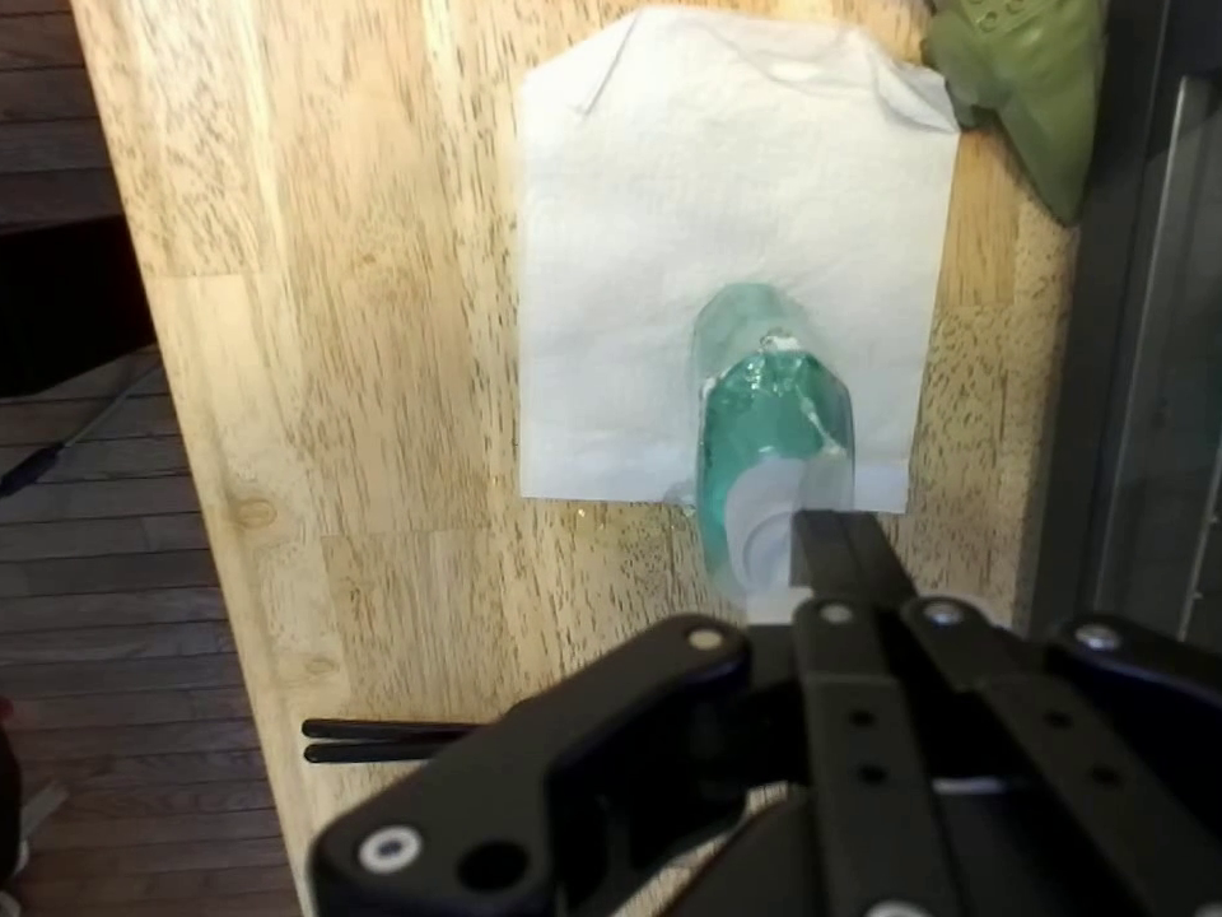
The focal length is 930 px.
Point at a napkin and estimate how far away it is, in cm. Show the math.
Position in the image: (736, 144)
Endpoints: (519, 249), (940, 265)
Apparent span = √((940 - 519)² + (265 - 249)²) = 421 px
Real span ≈ 14.3 cm
Depth = focal length × real span / apparent span = 930 × 14.3 / 421 = 31.6 cm
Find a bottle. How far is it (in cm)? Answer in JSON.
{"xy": [775, 405], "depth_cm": 22.4}
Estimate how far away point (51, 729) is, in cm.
145.5
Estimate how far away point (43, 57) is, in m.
1.077
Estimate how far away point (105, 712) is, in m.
1.444
